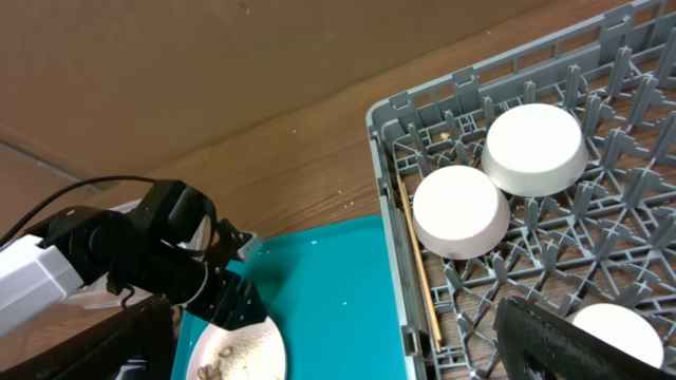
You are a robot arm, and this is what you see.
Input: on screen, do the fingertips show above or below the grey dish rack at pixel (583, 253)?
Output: below
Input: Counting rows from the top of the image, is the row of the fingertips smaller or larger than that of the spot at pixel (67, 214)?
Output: larger
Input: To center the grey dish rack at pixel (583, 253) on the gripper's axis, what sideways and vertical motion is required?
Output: right by 0.281 m, down by 0.157 m
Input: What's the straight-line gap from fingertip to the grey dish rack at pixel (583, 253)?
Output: about 0.408 m
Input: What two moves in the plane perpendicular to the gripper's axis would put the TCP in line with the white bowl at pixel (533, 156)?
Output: right by 0.225 m, down by 0.057 m
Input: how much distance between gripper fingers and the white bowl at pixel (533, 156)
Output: about 0.378 m
